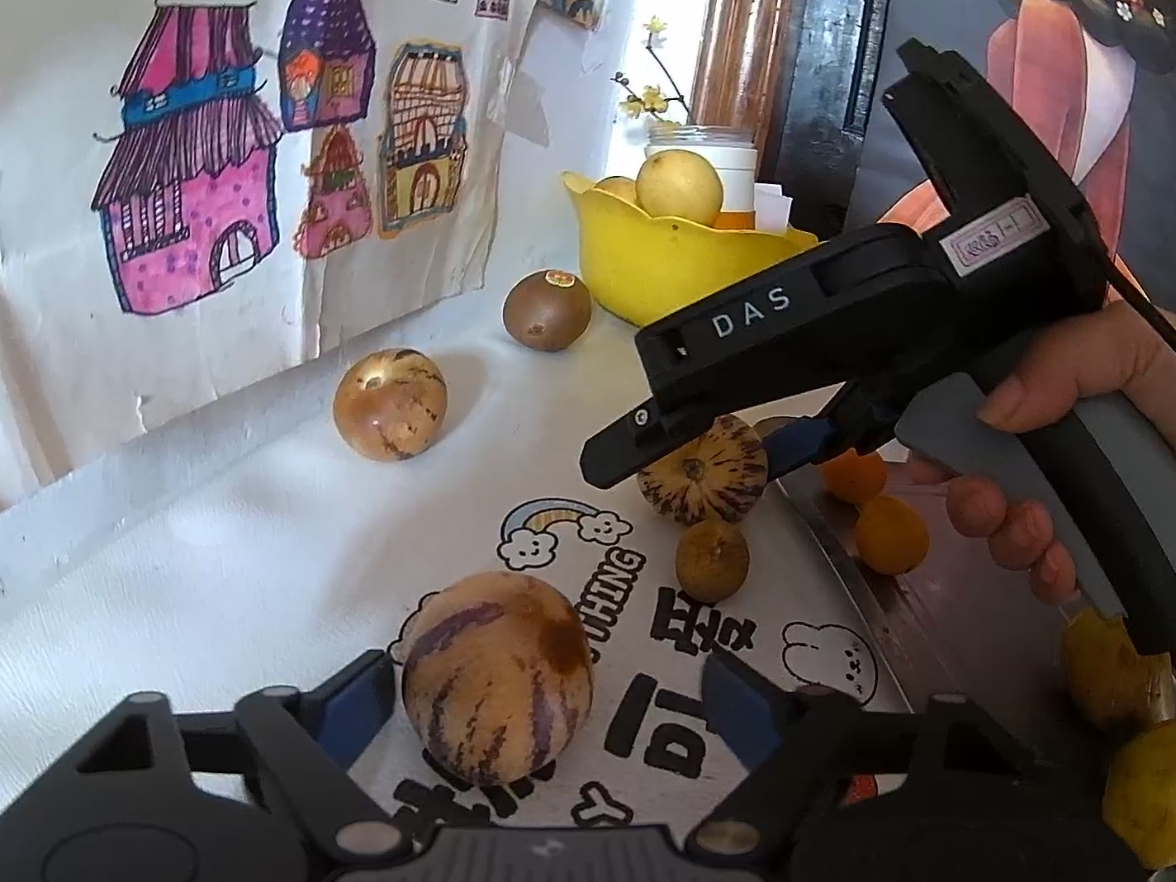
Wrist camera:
The range from the camera to the yellow fruit located at (677, 182) is 33 centimetres.
The real width of the kiwi located at (709, 552) is roughly 3 centimetres.
Going straight from the yellow bowl located at (641, 264) to the kiwi located at (709, 552) covers 26 centimetres.
The breadth of the small brown fruit located at (388, 406) is about 5 centimetres.
